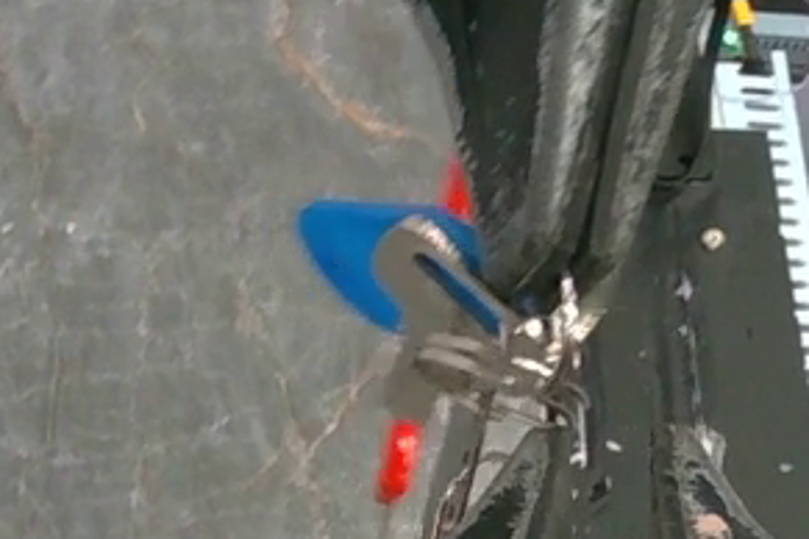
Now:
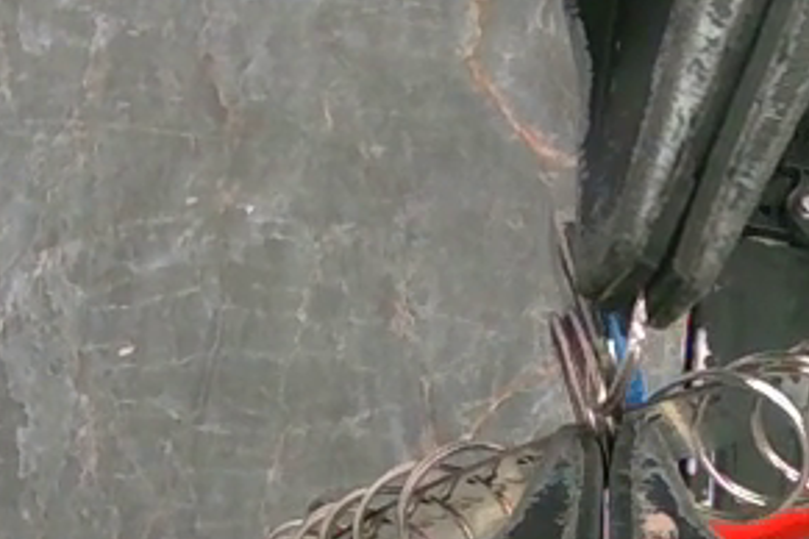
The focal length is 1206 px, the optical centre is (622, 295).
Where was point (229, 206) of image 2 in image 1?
[48, 228]
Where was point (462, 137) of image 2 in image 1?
[284, 122]
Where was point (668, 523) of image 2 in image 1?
on the gripper
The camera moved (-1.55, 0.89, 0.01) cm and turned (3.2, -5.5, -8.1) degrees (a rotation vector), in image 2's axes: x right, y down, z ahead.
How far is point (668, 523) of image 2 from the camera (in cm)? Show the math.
Same point in image 1: it moves with the camera, so can't triangulate
Depth ≈ 10.9 cm
